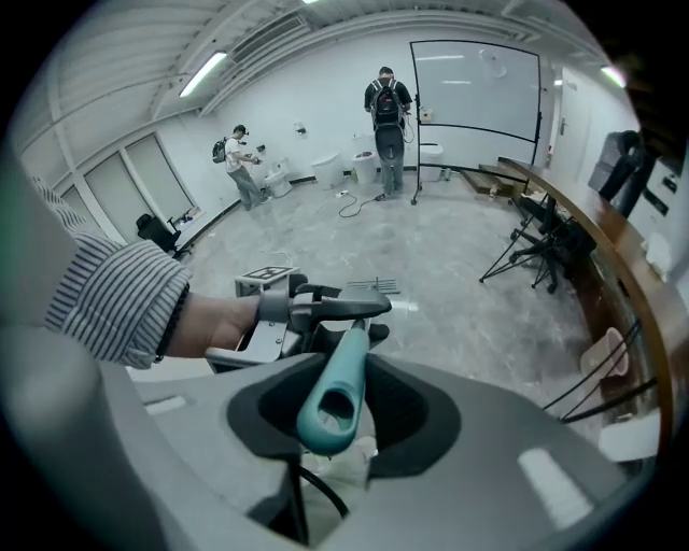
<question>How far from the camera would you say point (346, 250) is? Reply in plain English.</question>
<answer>In this image, the depth of point (346, 250) is roughly 1.4 m.</answer>
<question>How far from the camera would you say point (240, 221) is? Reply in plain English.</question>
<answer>In this image, the depth of point (240, 221) is roughly 2.6 m.</answer>
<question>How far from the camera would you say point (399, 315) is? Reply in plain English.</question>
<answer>In this image, the depth of point (399, 315) is roughly 0.9 m.</answer>
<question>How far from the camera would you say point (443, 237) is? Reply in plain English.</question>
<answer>In this image, the depth of point (443, 237) is roughly 1.3 m.</answer>
